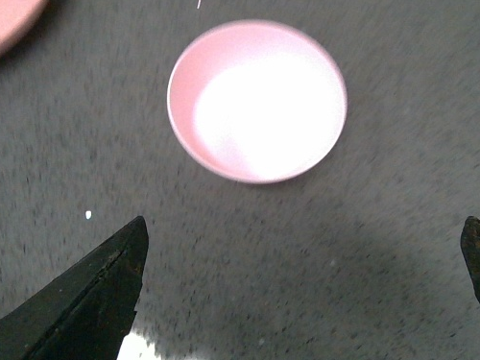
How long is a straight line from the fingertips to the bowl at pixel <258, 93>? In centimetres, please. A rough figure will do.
roughly 21 cm

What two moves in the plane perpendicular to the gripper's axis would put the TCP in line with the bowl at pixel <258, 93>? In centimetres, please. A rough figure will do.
1 cm to the left, 5 cm down

